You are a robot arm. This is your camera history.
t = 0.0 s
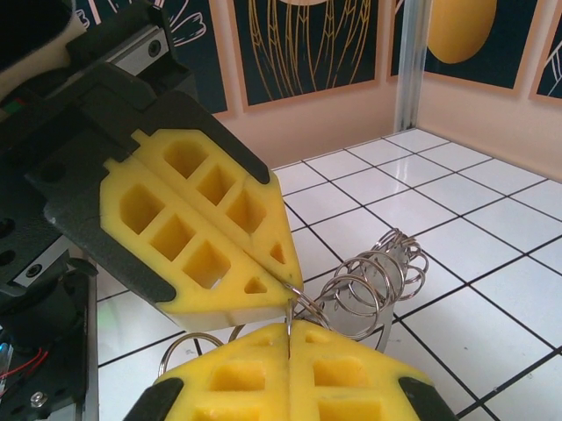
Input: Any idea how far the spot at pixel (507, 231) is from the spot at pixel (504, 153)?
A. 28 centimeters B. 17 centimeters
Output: A
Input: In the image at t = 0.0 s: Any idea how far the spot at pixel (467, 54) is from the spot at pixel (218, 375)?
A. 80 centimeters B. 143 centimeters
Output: A
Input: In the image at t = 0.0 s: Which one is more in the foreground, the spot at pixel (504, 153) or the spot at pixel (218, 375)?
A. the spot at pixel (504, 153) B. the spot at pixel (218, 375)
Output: B
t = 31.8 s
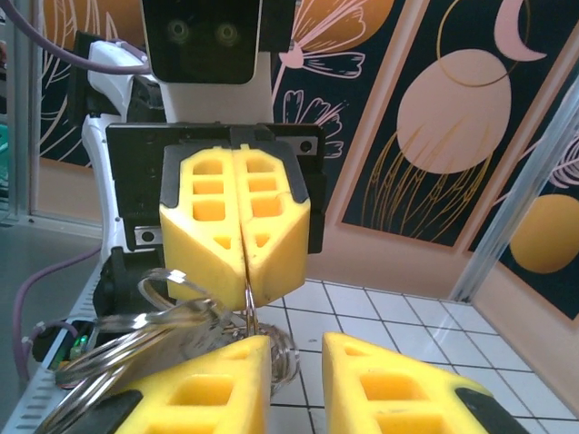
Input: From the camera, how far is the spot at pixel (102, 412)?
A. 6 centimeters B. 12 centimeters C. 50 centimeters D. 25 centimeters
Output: A
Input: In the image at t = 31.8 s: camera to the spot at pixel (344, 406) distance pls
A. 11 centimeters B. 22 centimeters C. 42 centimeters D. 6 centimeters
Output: D
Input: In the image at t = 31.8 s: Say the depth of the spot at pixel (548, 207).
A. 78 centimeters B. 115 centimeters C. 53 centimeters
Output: A
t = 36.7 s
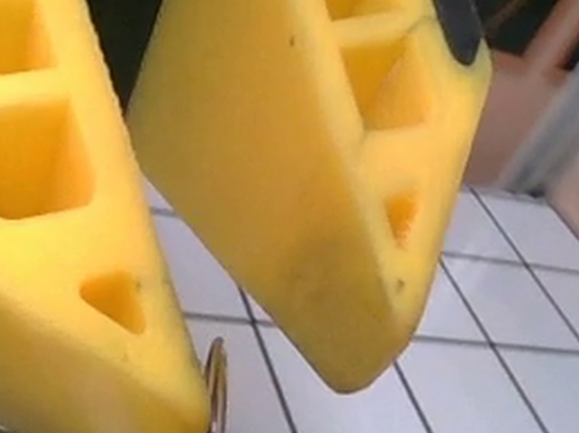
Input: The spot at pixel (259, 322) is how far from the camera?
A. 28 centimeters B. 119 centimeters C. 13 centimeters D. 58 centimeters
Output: D
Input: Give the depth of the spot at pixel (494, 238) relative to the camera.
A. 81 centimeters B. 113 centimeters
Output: A
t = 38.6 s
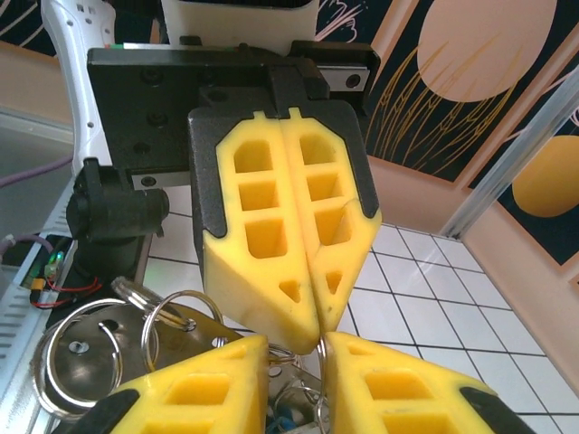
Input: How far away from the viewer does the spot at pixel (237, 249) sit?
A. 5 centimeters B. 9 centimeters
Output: B
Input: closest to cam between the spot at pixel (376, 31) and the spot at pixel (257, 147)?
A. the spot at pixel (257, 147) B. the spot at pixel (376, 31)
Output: A
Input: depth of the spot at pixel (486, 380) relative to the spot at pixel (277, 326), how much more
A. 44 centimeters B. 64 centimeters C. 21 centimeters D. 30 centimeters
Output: A
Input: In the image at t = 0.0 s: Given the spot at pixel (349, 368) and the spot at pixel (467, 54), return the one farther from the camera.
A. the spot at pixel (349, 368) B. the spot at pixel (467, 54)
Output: B
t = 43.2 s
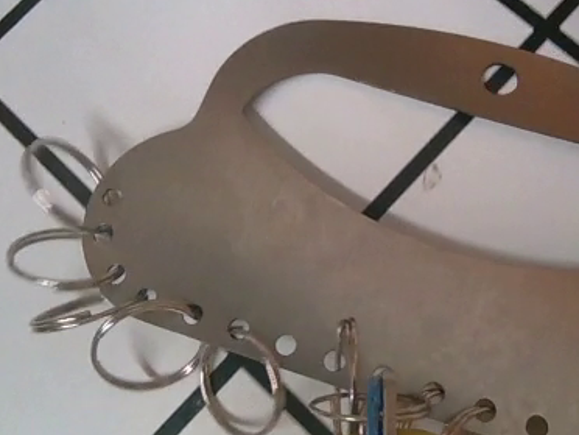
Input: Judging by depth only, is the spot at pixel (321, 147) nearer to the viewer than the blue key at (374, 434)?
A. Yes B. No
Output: B
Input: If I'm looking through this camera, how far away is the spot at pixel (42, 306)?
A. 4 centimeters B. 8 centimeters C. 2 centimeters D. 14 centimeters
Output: D
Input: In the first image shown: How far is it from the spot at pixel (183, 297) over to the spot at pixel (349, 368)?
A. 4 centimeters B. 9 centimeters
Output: A
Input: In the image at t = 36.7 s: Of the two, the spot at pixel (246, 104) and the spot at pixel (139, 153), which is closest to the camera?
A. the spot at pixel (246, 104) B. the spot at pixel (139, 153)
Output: A
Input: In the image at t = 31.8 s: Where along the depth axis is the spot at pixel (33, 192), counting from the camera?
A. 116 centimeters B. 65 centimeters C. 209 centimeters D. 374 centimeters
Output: B
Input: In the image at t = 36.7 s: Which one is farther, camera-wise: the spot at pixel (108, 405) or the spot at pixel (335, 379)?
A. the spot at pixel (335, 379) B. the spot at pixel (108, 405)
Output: A
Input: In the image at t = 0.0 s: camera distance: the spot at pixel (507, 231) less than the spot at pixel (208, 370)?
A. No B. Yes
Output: A
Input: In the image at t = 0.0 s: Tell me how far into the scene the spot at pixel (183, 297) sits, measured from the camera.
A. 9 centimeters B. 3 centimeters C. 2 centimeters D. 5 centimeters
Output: A
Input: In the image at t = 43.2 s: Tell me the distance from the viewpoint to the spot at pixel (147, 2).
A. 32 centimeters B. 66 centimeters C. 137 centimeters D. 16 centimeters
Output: D
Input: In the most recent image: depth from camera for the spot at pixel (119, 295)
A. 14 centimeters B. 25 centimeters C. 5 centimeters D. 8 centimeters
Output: A
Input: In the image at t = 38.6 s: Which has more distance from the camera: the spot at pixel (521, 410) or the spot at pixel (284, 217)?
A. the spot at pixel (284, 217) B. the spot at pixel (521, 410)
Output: B
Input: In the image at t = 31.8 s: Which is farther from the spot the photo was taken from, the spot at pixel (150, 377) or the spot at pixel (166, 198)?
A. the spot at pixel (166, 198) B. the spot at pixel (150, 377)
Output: A
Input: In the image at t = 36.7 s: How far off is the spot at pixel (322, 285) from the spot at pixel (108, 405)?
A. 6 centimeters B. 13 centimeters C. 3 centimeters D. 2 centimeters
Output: C
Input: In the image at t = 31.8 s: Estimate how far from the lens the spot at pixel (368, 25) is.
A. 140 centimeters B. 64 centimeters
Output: B
